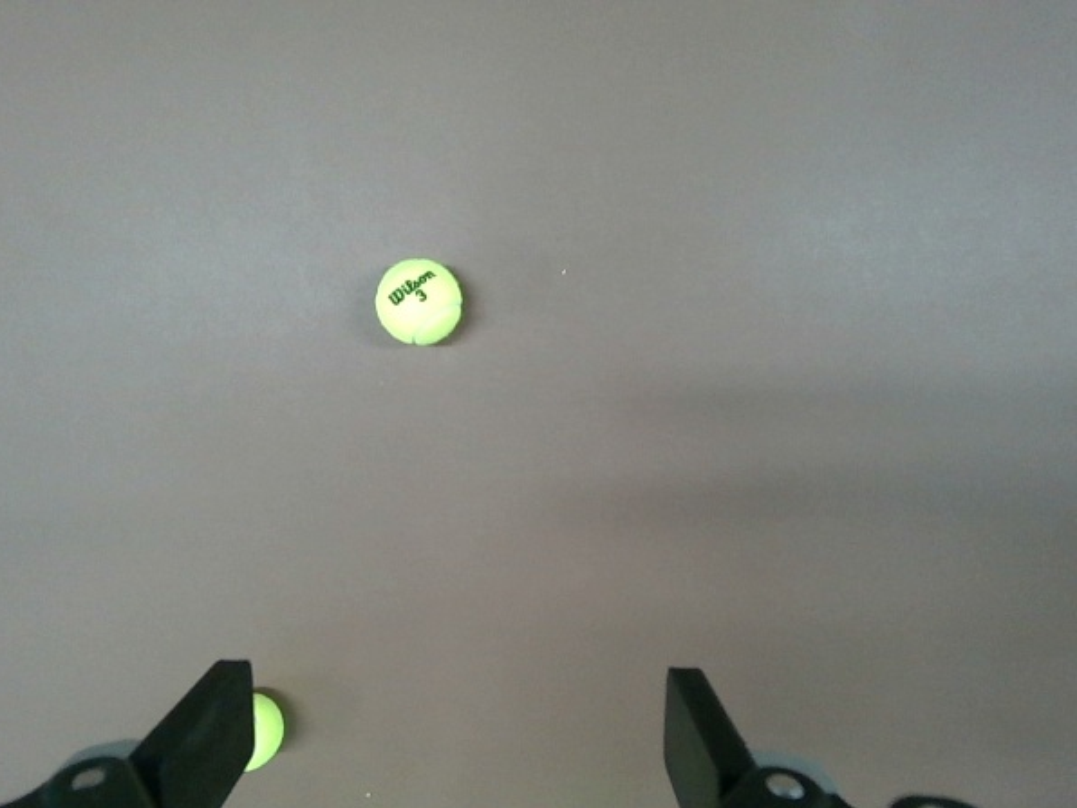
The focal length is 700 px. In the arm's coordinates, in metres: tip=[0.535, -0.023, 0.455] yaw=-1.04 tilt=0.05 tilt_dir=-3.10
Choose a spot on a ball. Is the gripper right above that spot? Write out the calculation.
Ball: at (420, 297)
Where the gripper would land: (505, 444)
Error right in the image ≈ -0.061 m
Error up in the image ≈ 0.124 m
Image right, in the arm's axes = (cos(yaw), sin(yaw)) = (cos(-1.04), sin(-1.04)) = (0.506, -0.862)
Image up, in the arm's axes = (-sin(yaw), cos(yaw)) = (0.862, 0.506)
Move = error right × image right + error up × image up = -0.061 × (0.506, -0.862) + 0.124 × (0.862, 0.506) = (0.076, 0.115) m
Goal = tip + move = (0.535, -0.023) + (0.076, 0.115) = (0.611, 0.092) m
Length of the move = √(0.076² + 0.115²) = 0.138 m
Lined up (within 0.02 m)? 0.138 ≥ 0.02, so no
